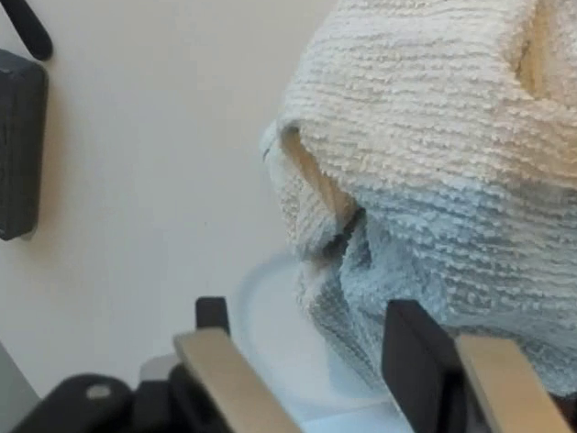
Input: Estimate, in the real 3D scene, the distance from the spot at [423, 92] to the cream terry cloth near [475, 143]. Answer in inches. Round it. Format: JSON
Output: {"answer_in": 1}
Input: Estimate, in the real 3D scene, the distance from the spot at [344, 125] to the spot at [64, 194]. Answer in inches. Round it. Format: JSON
Output: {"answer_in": 10}
Input: Estimate, in the real 3D scene, the distance from the spot at [114, 407] to the spot at [355, 100]. Answer in inches. Round it. Format: JSON
Output: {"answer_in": 7}
Input: Estimate, in the real 3D scene, the distance from the spot at [276, 13] to the spot at [58, 294]. Answer in inches. Round it. Format: JSON
Output: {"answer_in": 11}
Input: in the picture how much farther away the spot at [64, 194] is than the spot at [423, 92]
Answer in inches. Round it. Format: JSON
Output: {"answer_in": 8}
